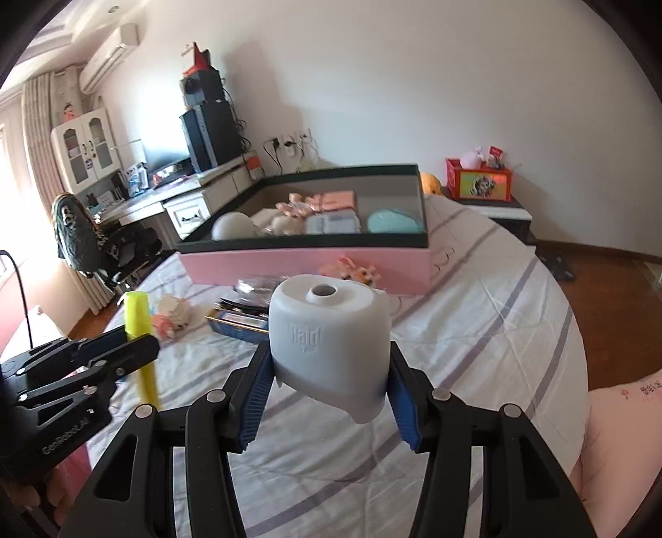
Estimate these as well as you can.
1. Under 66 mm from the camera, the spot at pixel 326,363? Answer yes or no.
no
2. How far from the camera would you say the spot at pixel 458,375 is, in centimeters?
around 14.3 cm
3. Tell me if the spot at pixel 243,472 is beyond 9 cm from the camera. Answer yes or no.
yes
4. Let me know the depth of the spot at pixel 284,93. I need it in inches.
around 43.6 in
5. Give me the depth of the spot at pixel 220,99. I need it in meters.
around 1.057 m
